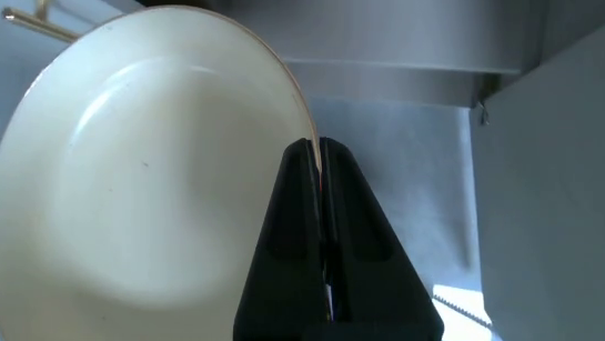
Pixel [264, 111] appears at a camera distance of 14.0 centimetres.
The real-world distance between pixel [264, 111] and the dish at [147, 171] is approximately 5.8 centimetres.
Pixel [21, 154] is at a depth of 13.9 centimetres.
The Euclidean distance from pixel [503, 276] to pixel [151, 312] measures 51.4 centimetres.
